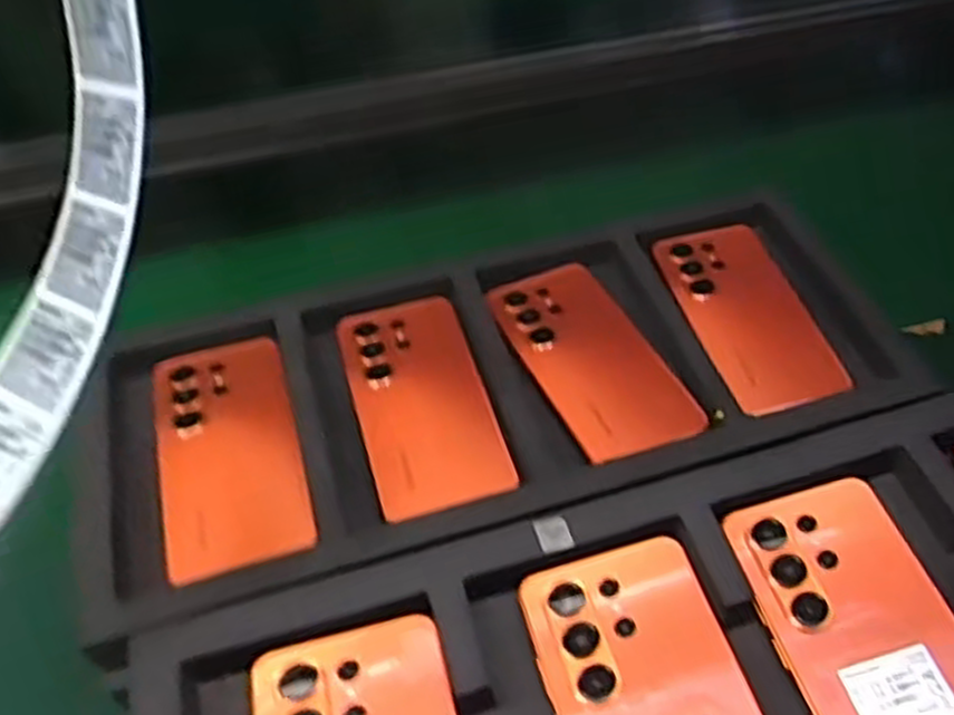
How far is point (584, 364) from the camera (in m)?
0.562
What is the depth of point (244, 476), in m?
0.516
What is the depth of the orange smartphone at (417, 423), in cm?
54.9
